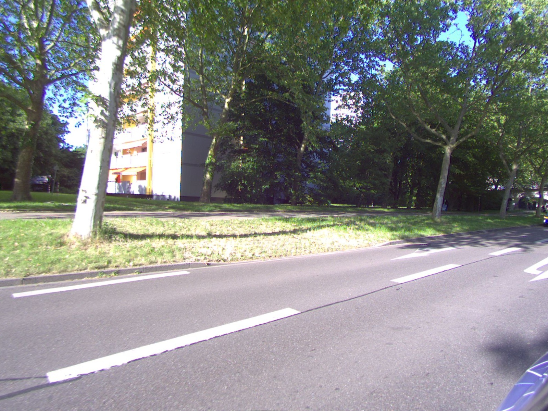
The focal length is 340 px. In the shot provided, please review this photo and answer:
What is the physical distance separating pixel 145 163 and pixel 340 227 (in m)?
25.8

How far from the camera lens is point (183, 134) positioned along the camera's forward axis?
25690 mm

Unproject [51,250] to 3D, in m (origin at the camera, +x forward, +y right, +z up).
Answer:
(7.05, -4.70, -0.90)

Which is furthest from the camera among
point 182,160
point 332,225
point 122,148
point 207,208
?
point 122,148

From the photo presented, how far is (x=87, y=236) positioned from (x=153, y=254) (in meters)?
1.73

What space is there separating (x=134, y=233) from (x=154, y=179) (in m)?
26.3

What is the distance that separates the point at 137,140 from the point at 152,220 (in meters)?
27.6

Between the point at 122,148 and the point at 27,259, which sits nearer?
the point at 27,259

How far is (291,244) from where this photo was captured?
34.4 ft

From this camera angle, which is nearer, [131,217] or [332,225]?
[131,217]

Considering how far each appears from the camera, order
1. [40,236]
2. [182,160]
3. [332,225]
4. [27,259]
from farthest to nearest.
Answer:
[182,160], [332,225], [40,236], [27,259]

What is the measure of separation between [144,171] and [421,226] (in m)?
30.7

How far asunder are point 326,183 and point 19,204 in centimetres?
1868

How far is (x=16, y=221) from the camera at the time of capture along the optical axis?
345 inches

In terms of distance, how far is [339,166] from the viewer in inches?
1123

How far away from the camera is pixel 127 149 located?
126 ft

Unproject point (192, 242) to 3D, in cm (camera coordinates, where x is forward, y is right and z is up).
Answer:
(910, -219, -96)

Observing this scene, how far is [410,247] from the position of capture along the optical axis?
38.0 feet

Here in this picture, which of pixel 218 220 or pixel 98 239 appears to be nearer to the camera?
pixel 98 239

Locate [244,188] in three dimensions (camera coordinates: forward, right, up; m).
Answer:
(25.28, -2.24, 1.19)

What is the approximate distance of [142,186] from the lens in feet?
112

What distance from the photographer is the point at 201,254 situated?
8.04 metres

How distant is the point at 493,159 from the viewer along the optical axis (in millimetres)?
42970
